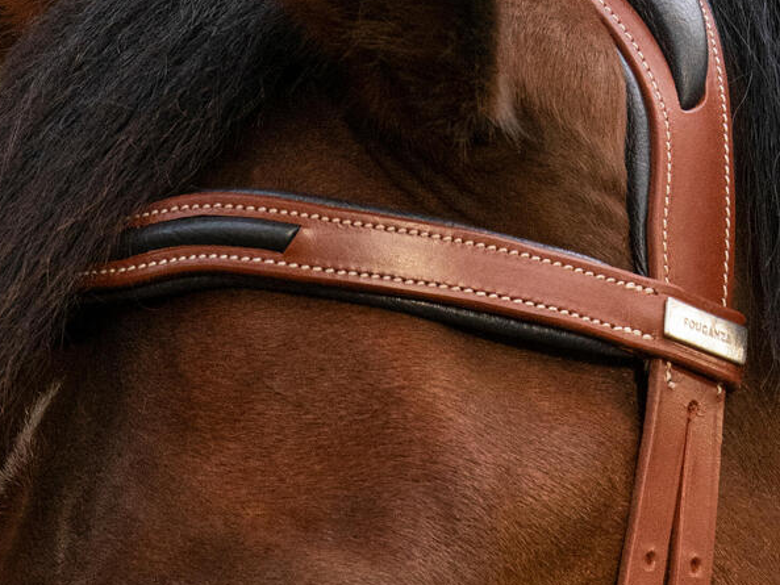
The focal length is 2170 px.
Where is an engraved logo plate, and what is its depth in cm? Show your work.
Position in the image: (704, 331)
Edges: (663, 310), (746, 350)
Apparent span = sqrt((746 - 663)^2 + (350 - 310)^2) = 92 px
Real span: about 2.5 cm
Distance from the camera = focal length * real span / apparent span = 2170 * 2.5 / 92 = 59.0 cm
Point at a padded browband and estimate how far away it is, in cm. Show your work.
Position in the image: (421, 272)
Edges: (130, 224), (745, 331)
Apparent span = sqrt((745 - 130)^2 + (331 - 224)^2) = 624 px
Real span: about 16.4 cm
Distance from the camera = focal length * real span / apparent span = 2170 * 16.4 / 624 = 57.0 cm
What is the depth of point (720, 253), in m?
0.593
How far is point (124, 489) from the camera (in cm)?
55.3
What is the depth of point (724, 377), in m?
0.584
